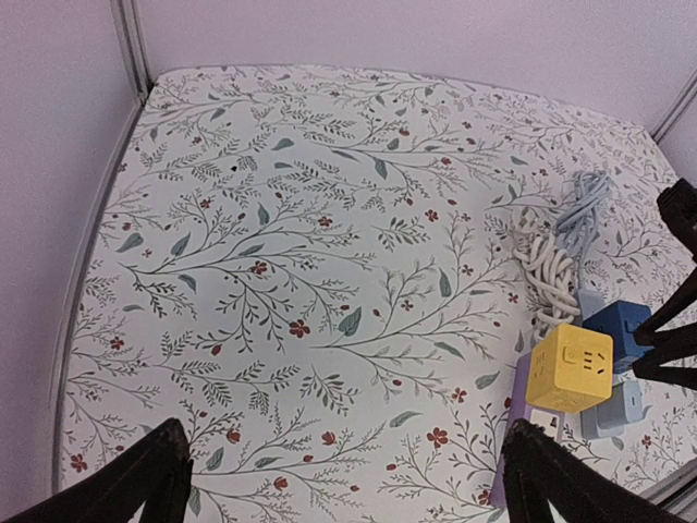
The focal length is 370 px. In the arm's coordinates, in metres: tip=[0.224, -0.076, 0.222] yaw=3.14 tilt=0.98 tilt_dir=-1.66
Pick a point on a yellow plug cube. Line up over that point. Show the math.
Yellow plug cube: at (570, 380)
Going straight down, the gripper lands at: (310, 453)
Offset right in the image ~ 0.199 m
Offset up in the image ~ 0.040 m
Image right, in the arm's axes = (cos(yaw), sin(yaw)) = (cos(3.14), sin(3.14)) = (-1.000, 0.002)
Image up, in the arm's axes = (-sin(yaw), cos(yaw)) = (-0.002, -1.000)
Move = offset right * image right + offset up * image up = 0.199 * (-1.000, 0.002) + 0.040 * (-0.002, -1.000) = (-0.199, -0.040) m
Goal = tip + move = (0.224, -0.076) + (-0.199, -0.040) = (0.025, -0.116) m
Length of the move = sqrt((-0.199)**2 + (-0.040)**2) = 0.203 m
Lined up before the move (within 0.02 m)? 0.203 >= 0.02, so no
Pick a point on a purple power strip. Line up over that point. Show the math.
Purple power strip: at (550, 420)
Going straight down, the gripper lands at: (310, 453)
Offset right in the image ~ 0.226 m
Offset up in the image ~ 0.015 m
Image right, in the arm's axes = (cos(yaw), sin(yaw)) = (cos(3.14), sin(3.14)) = (-1.000, 0.002)
Image up, in the arm's axes = (-sin(yaw), cos(yaw)) = (-0.002, -1.000)
Move = offset right * image right + offset up * image up = 0.226 * (-1.000, 0.002) + 0.015 * (-0.002, -1.000) = (-0.226, -0.015) m
Goal = tip + move = (0.224, -0.076) + (-0.226, -0.015) = (-0.002, -0.091) m
Length of the move = sqrt((-0.226)**2 + (-0.015)**2) = 0.226 m
Lined up before the move (within 0.02 m)? 0.226 >= 0.02, so no
